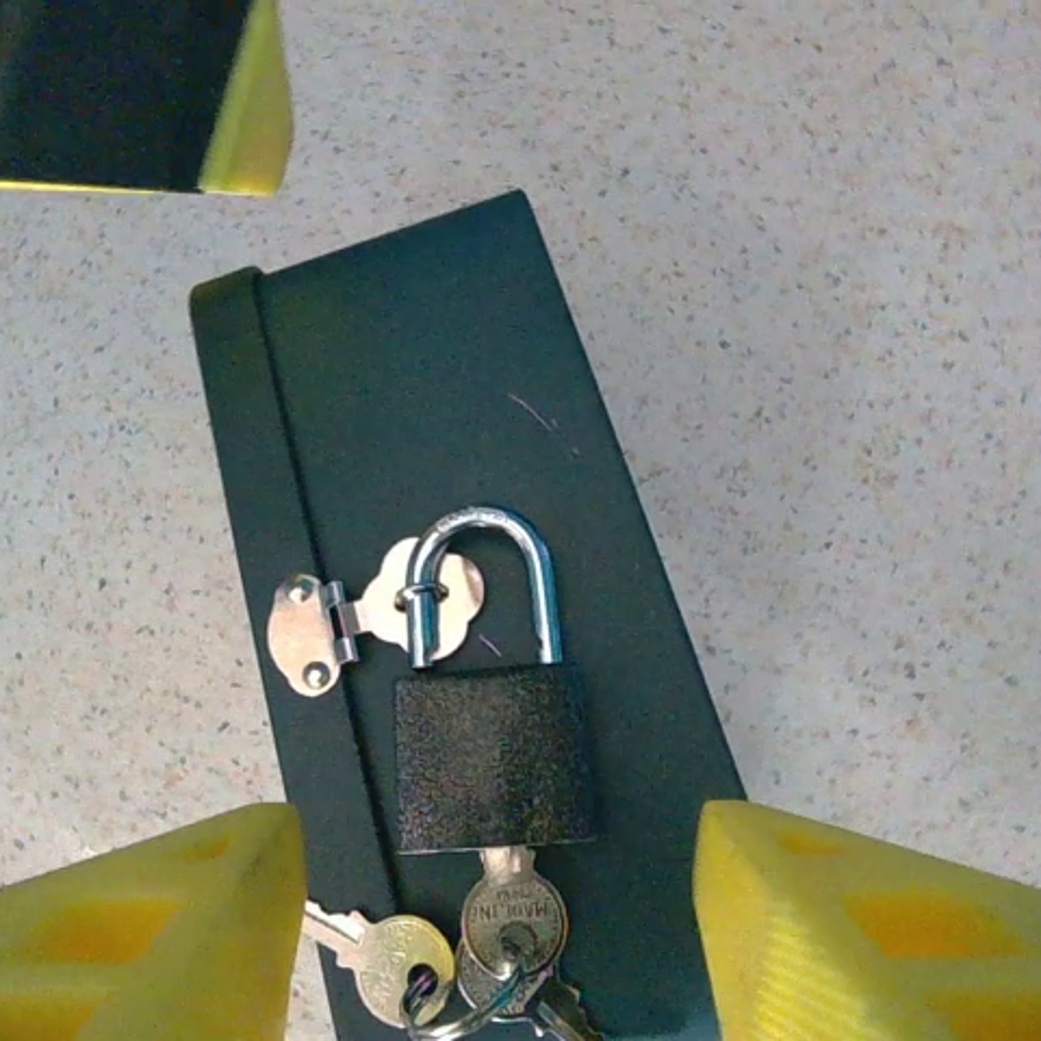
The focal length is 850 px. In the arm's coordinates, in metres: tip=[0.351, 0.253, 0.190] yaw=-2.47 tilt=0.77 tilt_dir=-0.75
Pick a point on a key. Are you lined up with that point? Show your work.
Key: at (515, 922)
Spot straight below the gripper: (540, 828)
Offset right in the picture ~ -0.005 m
Offset up in the picture ~ -0.014 m
Picture right, in the arm's axes = (cos(yaw), sin(yaw)) = (cos(-2.47), sin(-2.47)) = (-0.783, -0.622)
Picture up, in the arm's axes = (-sin(yaw), cos(yaw)) = (0.622, -0.783)
Move = offset right * picture right + offset up * picture up = -0.005 * (-0.783, -0.622) + (-0.014) * (0.622, -0.783) = (-0.005, 0.014) m
Target = tip + move = (0.351, 0.253) + (-0.005, 0.014) = (0.346, 0.267) m
Distance to move = sqrt((-0.005)**2 + 0.014**2) = 0.015 m
Lined up (within 0.02 m)? 0.015 < 0.02, so yes
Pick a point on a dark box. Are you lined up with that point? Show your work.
Dark box: at (441, 369)
Spot straight below the gripper: (540, 828)
Offset right in the picture ~ -0.019 m
Offset up in the picture ~ 0.089 m
Picture right, in the arm's axes = (cos(yaw), sin(yaw)) = (cos(-2.47), sin(-2.47)) = (-0.783, -0.622)
Picture up, in the arm's axes = (-sin(yaw), cos(yaw)) = (0.622, -0.783)
Move = offset right * picture right + offset up * picture up = -0.019 * (-0.783, -0.622) + 0.089 * (0.622, -0.783) = (0.070, -0.058) m
Target = tip + move = (0.351, 0.253) + (0.070, -0.058) = (0.421, 0.195) m
Distance to move = sqrt(0.070**2 + (-0.058)**2) = 0.091 m
Lined up (within 0.02 m)? 0.091 >= 0.02, so no
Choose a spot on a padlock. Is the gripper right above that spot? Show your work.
Padlock: at (480, 749)
Spot straight below the gripper: (540, 828)
Offset right in the picture ~ -0.009 m
Offset up in the picture ~ 0.012 m
Picture right, in the arm's axes = (cos(yaw), sin(yaw)) = (cos(-2.47), sin(-2.47)) = (-0.783, -0.622)
Picture up, in the arm's axes = (-sin(yaw), cos(yaw)) = (0.622, -0.783)
Move = offset right * picture right + offset up * picture up = -0.009 * (-0.783, -0.622) + 0.012 * (0.622, -0.783) = (0.015, -0.004) m
Target = tip + move = (0.351, 0.253) + (0.015, -0.004) = (0.366, 0.249) m
Distance to move = sqrt(0.015**2 + (-0.004)**2) = 0.016 m
Lined up (within 0.02 m)? 0.016 < 0.02, so yes
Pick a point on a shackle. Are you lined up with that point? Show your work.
Shackle: at (538, 575)
Spot straight below the gripper: (540, 828)
Offset right in the picture ~ 0.000 m
Offset up in the picture ~ 0.043 m
Picture right, in the arm's axes = (cos(yaw), sin(yaw)) = (cos(-2.47), sin(-2.47)) = (-0.783, -0.622)
Picture up, in the arm's axes = (-sin(yaw), cos(yaw)) = (0.622, -0.783)
Move = offset right * picture right + offset up * picture up = 0.000 * (-0.783, -0.622) + 0.043 * (0.622, -0.783) = (0.027, -0.034) m
Target = tip + move = (0.351, 0.253) + (0.027, -0.034) = (0.378, 0.219) m
Distance to move = sqrt(0.027**2 + (-0.034)**2) = 0.043 m
Lined up (within 0.02 m)? 0.043 >= 0.02, so no
